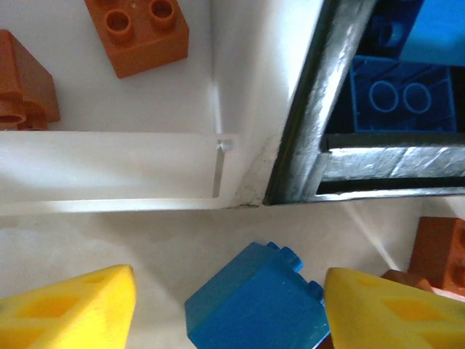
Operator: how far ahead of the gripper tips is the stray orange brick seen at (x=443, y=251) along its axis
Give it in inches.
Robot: Approx. 1.0 inches.
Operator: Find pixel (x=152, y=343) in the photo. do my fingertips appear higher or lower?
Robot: In the photo, the fingertips appear higher than pixel (x=152, y=343).
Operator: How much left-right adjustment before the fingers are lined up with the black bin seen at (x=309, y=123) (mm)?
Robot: My estimate is 20 millimetres right.
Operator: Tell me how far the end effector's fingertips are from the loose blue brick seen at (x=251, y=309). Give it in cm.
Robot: Approximately 1.1 centimetres.
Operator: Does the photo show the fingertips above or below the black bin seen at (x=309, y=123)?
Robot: The fingertips appear below the black bin seen at (x=309, y=123) in the photo.
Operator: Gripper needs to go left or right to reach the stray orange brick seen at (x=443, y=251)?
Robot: Should be right.
